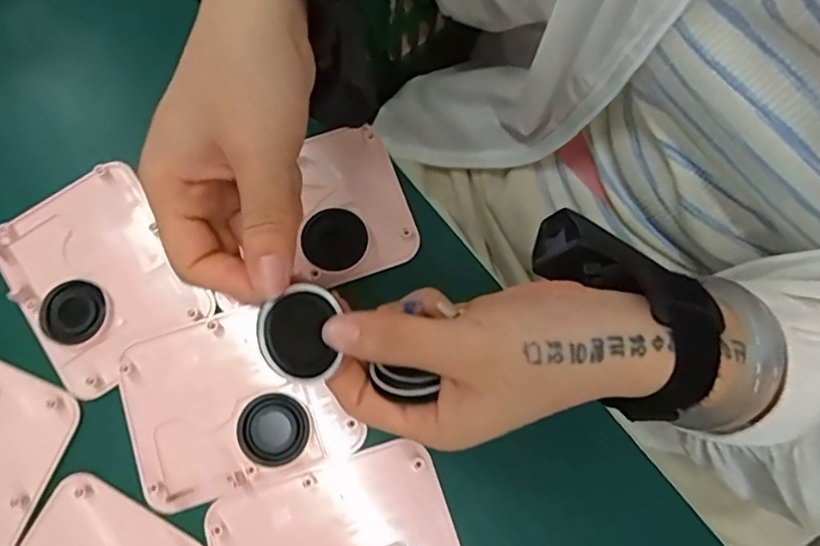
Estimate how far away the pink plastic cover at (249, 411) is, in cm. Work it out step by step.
Edges: (145, 500), (364, 425)
Actual size ≈ 12.9 cm
Size in the image = √((364 - 145)² + (500 - 425)²) = 231 px
Focal length ≈ 560 px
Distance from the camera = focal length · actual size / size in the image = 560 · 12.9 / 231 = 31.3 cm
